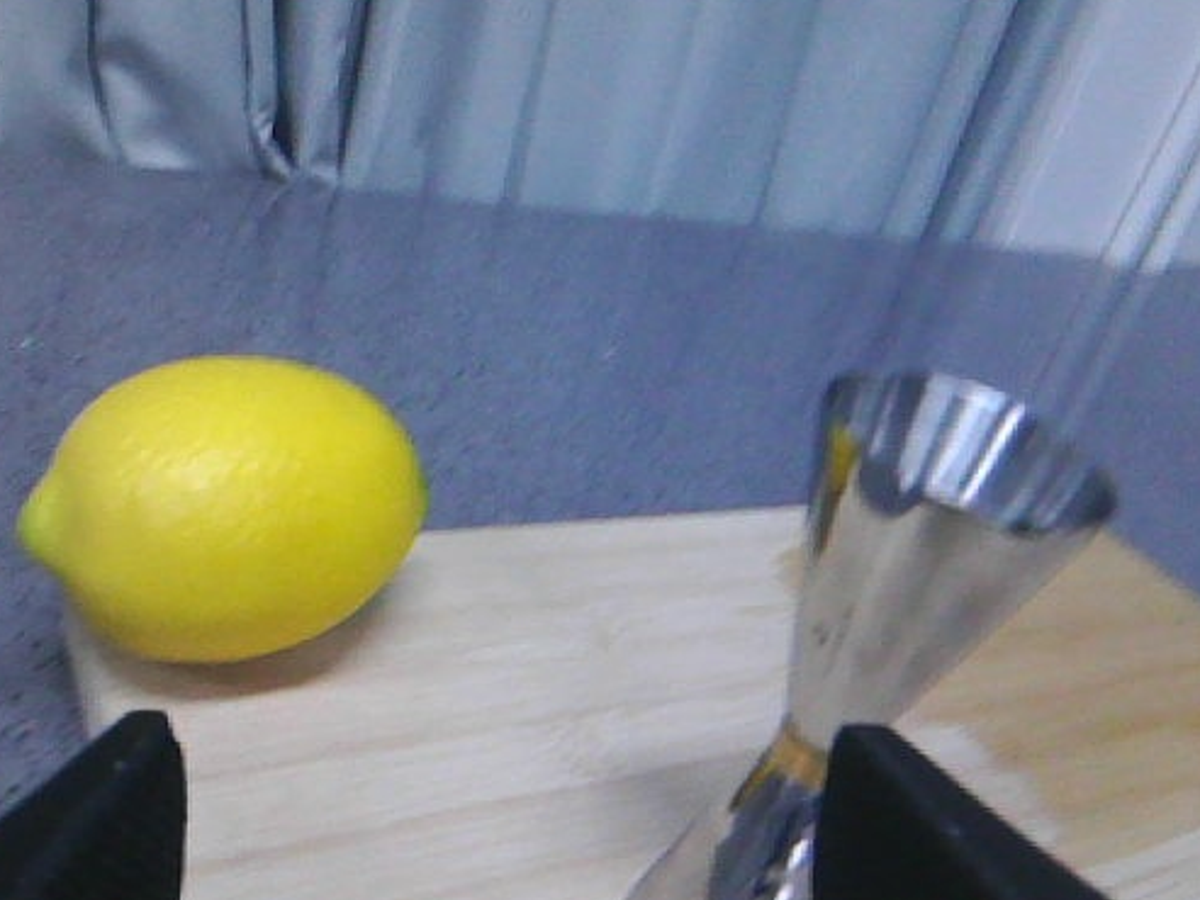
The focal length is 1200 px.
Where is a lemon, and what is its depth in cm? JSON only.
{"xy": [232, 497], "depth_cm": 24.4}
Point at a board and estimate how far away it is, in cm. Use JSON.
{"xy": [444, 782], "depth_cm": 26.3}
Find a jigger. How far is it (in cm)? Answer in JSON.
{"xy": [913, 526], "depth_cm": 17.8}
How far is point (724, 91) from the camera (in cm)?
73.2
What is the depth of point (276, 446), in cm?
25.2
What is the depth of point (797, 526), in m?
0.405
